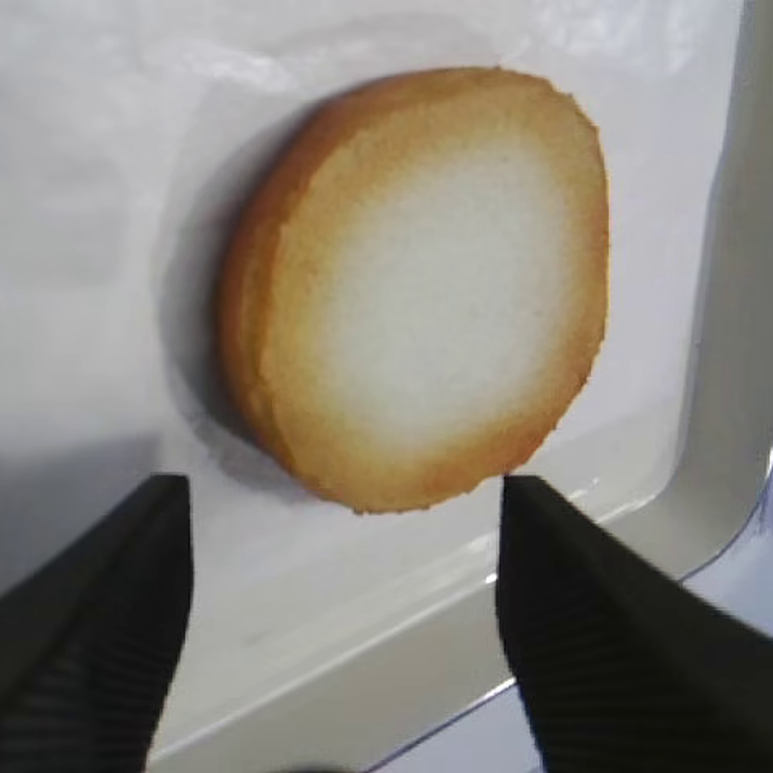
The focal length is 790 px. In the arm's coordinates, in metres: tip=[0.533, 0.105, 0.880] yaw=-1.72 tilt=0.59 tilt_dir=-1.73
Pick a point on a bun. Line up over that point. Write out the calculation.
Bun: pixel (413, 301)
Going straight down, the gripper lands at: (203, 406)
Error right in the image ≈ 0.038 m
Error up in the image ≈ 0.020 m
Image right, in the arm's axes = (cos(yaw), sin(yaw)) = (cos(-1.72), sin(-1.72)) = (-0.149, -0.989)
Image up, in the arm's axes = (-sin(yaw), cos(yaw)) = (0.989, -0.149)
Move = error right · image right + error up · image up = 0.038 · (-0.149, -0.989) + 0.020 · (0.989, -0.149) = (0.014, -0.041) m
Target = tip + move = (0.533, 0.105) + (0.014, -0.041) = (0.547, 0.064) m
Distance to move = √(0.014² + (-0.041)²) = 0.043 m
Already lined up (within 0.02 m)? 0.043 ≥ 0.02, so no
